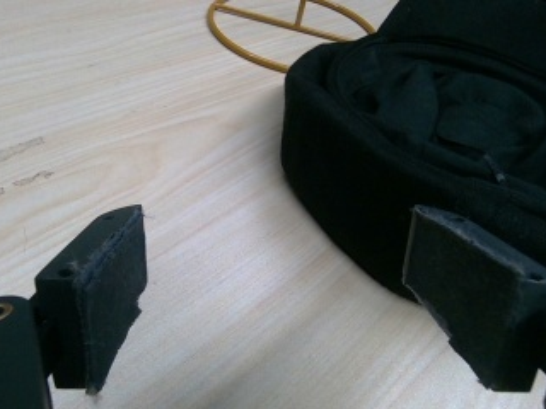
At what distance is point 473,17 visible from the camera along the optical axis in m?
0.274

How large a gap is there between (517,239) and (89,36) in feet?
0.990

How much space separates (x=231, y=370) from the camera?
14.6 cm

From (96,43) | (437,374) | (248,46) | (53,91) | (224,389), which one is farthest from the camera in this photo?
(248,46)

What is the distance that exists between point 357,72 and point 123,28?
194 millimetres

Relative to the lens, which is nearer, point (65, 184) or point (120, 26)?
point (65, 184)

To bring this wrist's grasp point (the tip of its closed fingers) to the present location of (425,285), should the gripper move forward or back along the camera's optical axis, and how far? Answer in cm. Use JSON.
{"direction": "back", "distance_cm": 2.0}

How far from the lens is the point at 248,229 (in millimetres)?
192

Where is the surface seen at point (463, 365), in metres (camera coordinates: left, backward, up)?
(-0.083, -0.168, -0.071)

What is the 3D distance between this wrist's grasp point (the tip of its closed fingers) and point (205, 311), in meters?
0.067

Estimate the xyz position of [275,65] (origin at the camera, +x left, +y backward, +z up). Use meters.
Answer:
(-0.001, -0.293, 0.110)

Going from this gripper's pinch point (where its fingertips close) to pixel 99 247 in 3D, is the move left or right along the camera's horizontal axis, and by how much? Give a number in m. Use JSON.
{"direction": "left", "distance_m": 0.036}

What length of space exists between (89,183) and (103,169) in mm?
12

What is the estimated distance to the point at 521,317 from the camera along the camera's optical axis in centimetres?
6.9

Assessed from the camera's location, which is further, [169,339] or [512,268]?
[169,339]

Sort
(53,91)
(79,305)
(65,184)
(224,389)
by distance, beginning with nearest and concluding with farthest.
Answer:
(79,305) → (224,389) → (65,184) → (53,91)

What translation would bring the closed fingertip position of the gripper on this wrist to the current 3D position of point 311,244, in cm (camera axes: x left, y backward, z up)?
(-1.9, -8.0, -1.3)

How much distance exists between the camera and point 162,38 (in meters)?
0.293

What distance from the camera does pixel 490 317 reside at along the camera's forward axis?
0.074 m

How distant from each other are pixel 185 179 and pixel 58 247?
2.86 inches

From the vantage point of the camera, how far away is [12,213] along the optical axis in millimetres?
167

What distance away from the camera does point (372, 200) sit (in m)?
0.170

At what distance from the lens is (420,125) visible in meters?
0.207

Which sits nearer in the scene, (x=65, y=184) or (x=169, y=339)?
(x=169, y=339)

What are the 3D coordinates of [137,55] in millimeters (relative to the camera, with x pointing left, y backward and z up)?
(102, -271, 112)

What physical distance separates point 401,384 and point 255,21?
1.039 feet

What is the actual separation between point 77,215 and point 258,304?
98 millimetres
